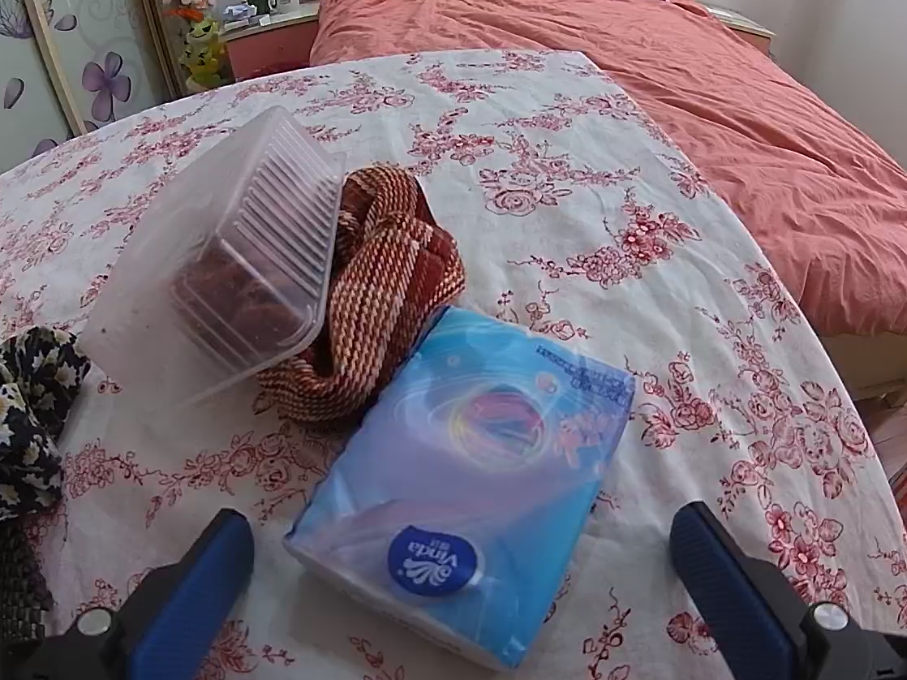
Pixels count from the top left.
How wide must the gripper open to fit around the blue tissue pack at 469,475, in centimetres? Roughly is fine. 5cm
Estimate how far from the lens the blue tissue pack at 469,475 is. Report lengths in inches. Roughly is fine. 4in
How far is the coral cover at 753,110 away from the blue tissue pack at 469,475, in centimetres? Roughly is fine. 118cm
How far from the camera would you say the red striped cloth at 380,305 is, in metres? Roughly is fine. 0.12m
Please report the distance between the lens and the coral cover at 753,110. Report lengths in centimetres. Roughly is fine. 86cm
